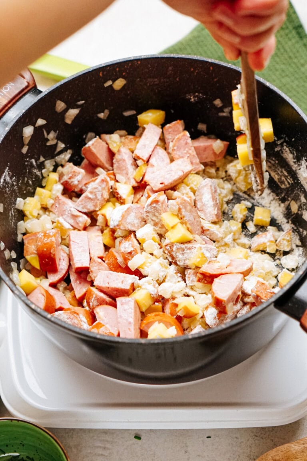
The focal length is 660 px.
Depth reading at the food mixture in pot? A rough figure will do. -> About 20 inches.
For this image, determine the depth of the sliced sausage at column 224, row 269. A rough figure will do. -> About 19 inches.
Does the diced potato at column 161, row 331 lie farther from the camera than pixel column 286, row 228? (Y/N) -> N.
